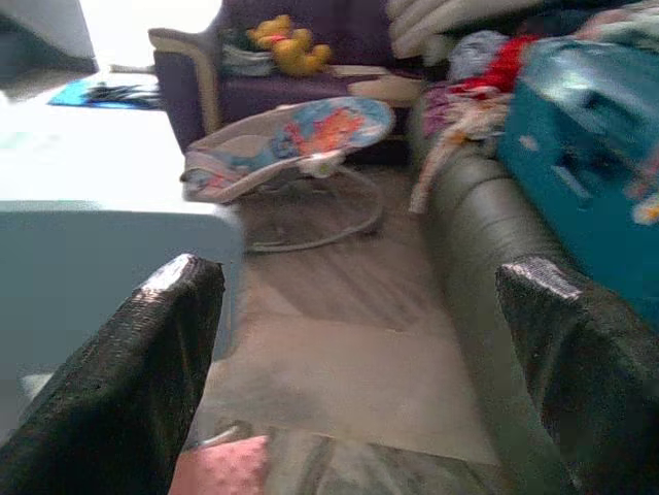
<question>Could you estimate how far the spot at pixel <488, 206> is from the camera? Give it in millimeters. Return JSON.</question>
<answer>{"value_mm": 884}</answer>
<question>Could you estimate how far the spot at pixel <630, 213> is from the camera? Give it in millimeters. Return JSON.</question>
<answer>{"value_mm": 572}</answer>
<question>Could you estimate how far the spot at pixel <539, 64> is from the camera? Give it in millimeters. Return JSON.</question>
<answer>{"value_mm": 839}</answer>
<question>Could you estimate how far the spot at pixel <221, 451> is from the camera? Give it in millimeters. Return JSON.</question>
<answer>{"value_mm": 528}</answer>
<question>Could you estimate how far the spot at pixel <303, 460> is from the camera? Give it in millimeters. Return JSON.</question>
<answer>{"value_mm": 878}</answer>
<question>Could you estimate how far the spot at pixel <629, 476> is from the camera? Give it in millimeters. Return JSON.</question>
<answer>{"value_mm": 65}</answer>
